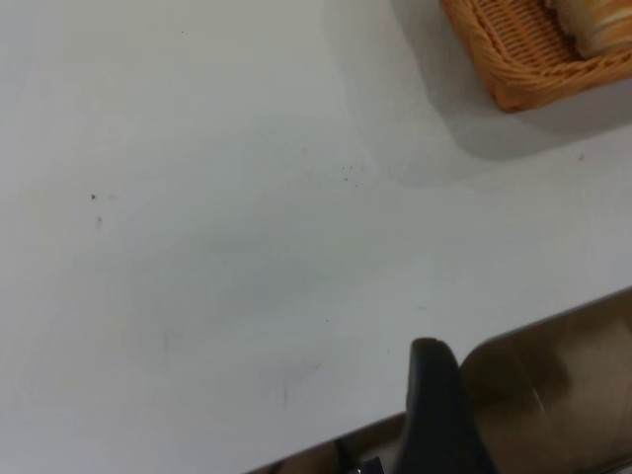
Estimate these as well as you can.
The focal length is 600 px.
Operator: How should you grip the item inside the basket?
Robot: Gently, without squeezing hard.
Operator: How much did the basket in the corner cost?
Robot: Can't tell from a photo.
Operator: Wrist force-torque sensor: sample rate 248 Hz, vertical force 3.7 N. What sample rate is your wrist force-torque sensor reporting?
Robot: It is reporting a sample rate of 248 Hz.
Operator: What depth does the camera see the spot at <416, 359> at? [millimeters]
Robot: 115
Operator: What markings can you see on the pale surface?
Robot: It has a few small dark specks and faint smudges scattered across it.
Operator: Estimate the camera's range to the bread near <597, 25>. [millimeters]
Robot: 422
